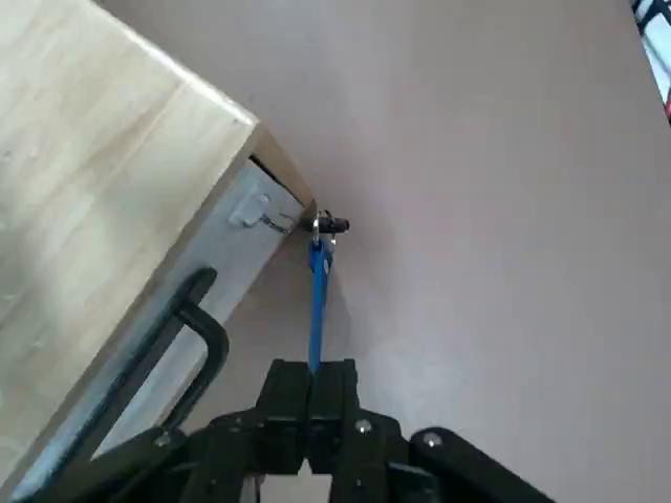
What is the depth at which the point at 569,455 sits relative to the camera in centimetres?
34.7

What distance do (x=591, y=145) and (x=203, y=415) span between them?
1.356 ft

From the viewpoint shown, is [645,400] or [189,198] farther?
[645,400]

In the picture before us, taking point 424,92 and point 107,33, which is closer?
point 107,33

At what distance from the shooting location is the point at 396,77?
35.4cm

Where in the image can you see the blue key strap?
(315,308)

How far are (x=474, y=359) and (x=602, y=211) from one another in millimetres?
169

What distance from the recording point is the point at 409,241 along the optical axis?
35.3 centimetres

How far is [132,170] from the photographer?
0.486 feet

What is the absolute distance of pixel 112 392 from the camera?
0.187m

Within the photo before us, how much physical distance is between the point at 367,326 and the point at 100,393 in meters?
0.219

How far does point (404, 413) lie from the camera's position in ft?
1.155

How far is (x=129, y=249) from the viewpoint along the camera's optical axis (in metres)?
0.148

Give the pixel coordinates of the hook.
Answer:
(333, 224)

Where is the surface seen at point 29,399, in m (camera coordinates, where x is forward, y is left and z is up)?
(0.148, 0.114, -0.053)

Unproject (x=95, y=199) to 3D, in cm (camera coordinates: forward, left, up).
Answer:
(14.8, 8.9, 2.1)

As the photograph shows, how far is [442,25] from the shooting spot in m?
0.353

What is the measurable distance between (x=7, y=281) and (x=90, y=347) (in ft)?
0.128
